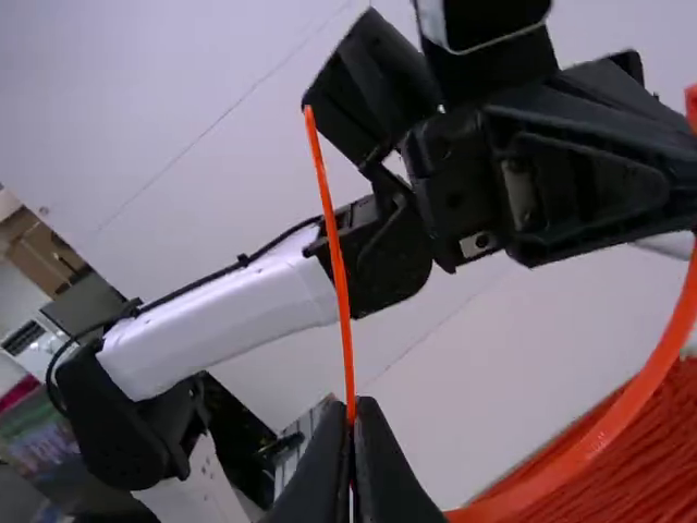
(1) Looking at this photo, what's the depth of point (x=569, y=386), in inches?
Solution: About 23.3 inches
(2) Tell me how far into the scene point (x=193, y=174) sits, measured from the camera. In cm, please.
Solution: About 78.8 centimeters
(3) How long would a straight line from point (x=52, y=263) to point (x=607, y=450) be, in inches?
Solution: About 118.9 inches
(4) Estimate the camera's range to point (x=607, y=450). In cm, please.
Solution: About 48.0 centimeters
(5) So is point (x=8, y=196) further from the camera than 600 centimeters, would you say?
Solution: No
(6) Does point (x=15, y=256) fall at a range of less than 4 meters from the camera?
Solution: Yes
